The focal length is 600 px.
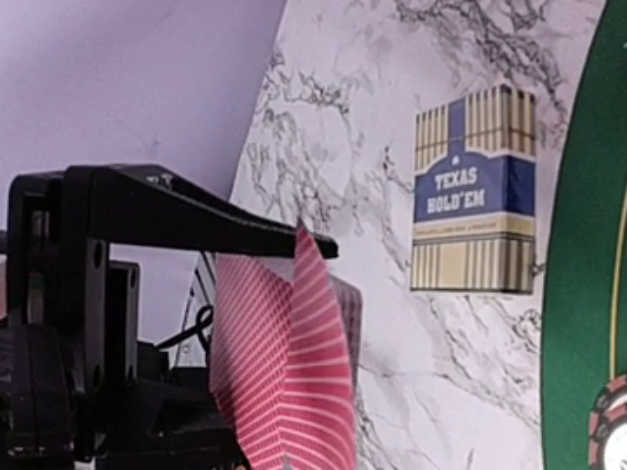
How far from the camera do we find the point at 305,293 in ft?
0.41

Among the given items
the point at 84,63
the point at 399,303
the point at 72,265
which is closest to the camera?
the point at 72,265

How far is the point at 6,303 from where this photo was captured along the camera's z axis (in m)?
0.17

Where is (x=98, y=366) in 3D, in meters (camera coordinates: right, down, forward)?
(-0.070, 0.042, 0.184)

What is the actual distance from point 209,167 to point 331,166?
257 millimetres

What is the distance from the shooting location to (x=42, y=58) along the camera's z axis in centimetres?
52.3

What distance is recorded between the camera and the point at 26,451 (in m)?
0.09

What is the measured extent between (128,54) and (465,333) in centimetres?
43.3

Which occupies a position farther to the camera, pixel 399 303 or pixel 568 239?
pixel 399 303

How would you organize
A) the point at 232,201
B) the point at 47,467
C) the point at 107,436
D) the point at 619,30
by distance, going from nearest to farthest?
the point at 47,467 < the point at 107,436 < the point at 619,30 < the point at 232,201

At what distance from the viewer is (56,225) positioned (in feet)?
0.56

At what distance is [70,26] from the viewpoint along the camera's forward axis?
1.696 ft

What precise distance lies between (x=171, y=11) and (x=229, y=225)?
43.6cm

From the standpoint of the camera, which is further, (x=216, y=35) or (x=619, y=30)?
(x=216, y=35)

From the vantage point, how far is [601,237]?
212 mm

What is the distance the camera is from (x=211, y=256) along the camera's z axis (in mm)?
659

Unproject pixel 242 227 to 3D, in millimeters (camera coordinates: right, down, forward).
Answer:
(-21, -2, 181)

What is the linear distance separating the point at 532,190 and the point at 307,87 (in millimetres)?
266

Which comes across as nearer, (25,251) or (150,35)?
(25,251)

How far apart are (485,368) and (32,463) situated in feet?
0.70

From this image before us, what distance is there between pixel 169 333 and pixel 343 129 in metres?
0.45

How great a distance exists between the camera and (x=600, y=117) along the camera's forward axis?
21.7 cm

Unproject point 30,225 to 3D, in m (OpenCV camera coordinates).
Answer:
(-0.085, -0.003, 0.167)
